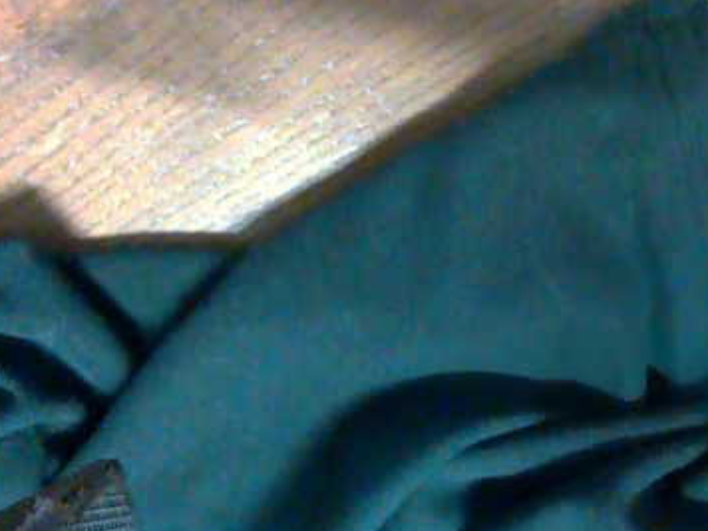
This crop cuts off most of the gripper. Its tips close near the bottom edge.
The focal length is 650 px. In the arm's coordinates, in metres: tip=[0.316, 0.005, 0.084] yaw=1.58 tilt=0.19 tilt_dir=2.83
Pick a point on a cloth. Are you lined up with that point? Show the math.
Cloth: pixel (446, 414)
Spot straight below the gripper: (426, 322)
Offset right in the image ≈ 0.006 m
Offset up in the image ≈ -0.027 m
Image right, in the arm's axes = (cos(yaw), sin(yaw)) = (cos(1.58), sin(1.58)) = (-0.009, 1.000)
Image up, in the arm's axes = (-sin(yaw), cos(yaw)) = (-1.000, -0.009)
Move = offset right · image right + offset up · image up = 0.006 · (-0.009, 1.000) + (-0.027) · (-1.000, -0.009) = (0.027, 0.006) m
Goal = tip + move = (0.316, 0.005) + (0.027, 0.006) = (0.343, 0.011) m
Length of the move = √(0.027² + 0.006²) = 0.028 m
Lined up (within 0.02 m)? 0.028 ≥ 0.02, so no
